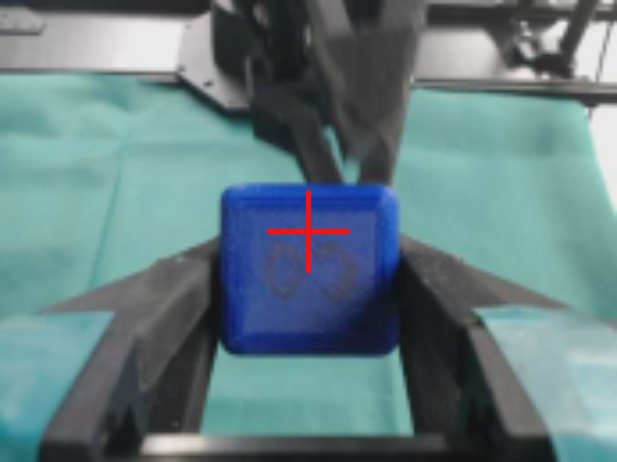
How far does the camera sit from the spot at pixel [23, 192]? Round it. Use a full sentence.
The spot at pixel [23, 192] sits 0.54 m from the camera.
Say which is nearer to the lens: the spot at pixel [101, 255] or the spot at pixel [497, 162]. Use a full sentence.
Between the spot at pixel [497, 162] and the spot at pixel [101, 255], the nearer to the camera turns out to be the spot at pixel [101, 255].
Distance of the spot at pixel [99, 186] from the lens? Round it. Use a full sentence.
Seen from the camera, the spot at pixel [99, 186] lies at a depth of 0.55 m.
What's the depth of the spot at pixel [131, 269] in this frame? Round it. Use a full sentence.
The camera sees the spot at pixel [131, 269] at a depth of 0.49 m.
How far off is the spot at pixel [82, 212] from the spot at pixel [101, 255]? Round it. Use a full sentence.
A straight line from the spot at pixel [101, 255] to the spot at pixel [82, 212] would be 0.05 m long.
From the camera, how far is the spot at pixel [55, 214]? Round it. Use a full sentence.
Seen from the camera, the spot at pixel [55, 214] lies at a depth of 0.53 m.
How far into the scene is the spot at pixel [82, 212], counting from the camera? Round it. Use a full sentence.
Relative to the camera, the spot at pixel [82, 212] sits at a depth of 0.53 m.
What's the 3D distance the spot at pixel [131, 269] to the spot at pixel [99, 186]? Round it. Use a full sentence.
The segment joining the spot at pixel [131, 269] and the spot at pixel [99, 186] has a length of 0.10 m.
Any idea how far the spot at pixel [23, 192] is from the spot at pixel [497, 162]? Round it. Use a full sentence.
From the spot at pixel [23, 192] to the spot at pixel [497, 162] it is 0.44 m.
